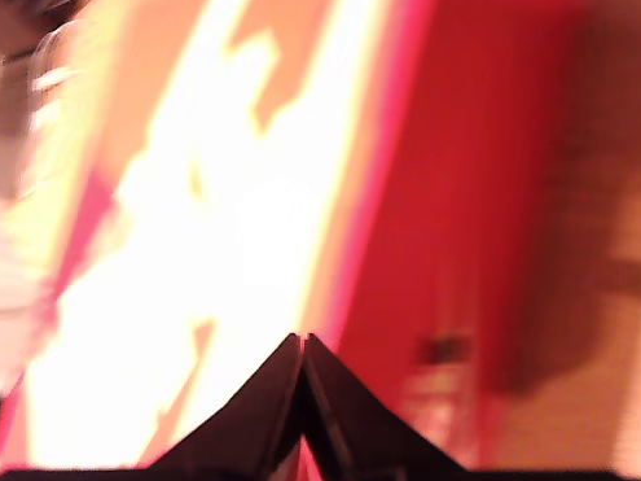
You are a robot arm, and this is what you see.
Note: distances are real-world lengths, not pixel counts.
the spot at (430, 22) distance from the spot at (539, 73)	73 mm
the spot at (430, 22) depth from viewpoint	174 mm
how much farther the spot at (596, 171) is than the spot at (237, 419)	139 mm
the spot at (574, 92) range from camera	244 mm
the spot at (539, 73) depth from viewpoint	227 mm
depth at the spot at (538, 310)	234 mm
